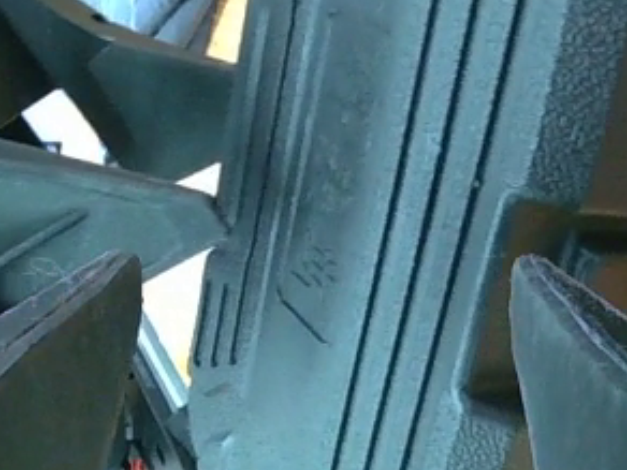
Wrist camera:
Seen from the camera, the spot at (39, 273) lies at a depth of 22 cm.
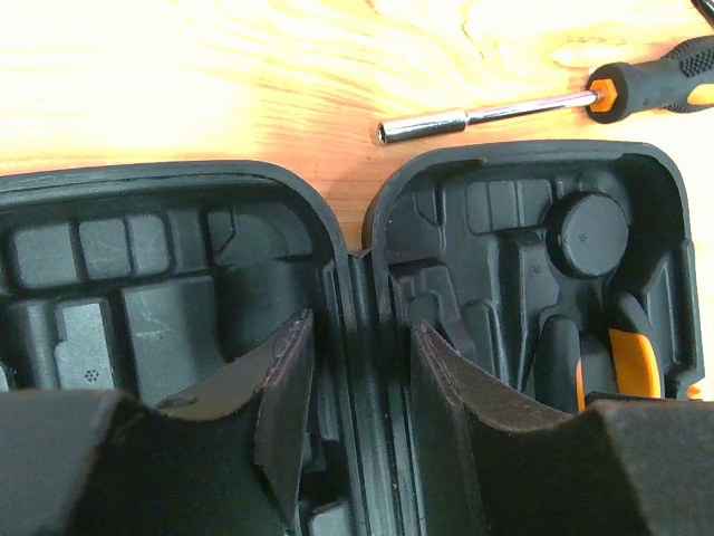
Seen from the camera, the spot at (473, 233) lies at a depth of 18 cm.
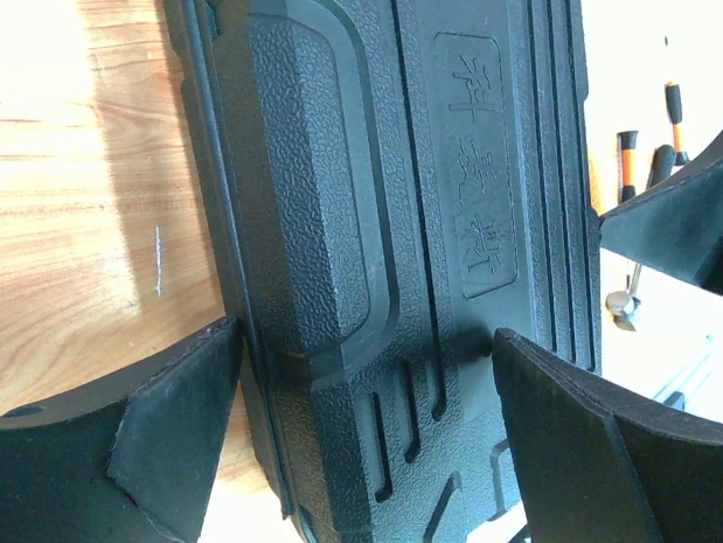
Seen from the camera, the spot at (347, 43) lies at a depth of 11 cm.
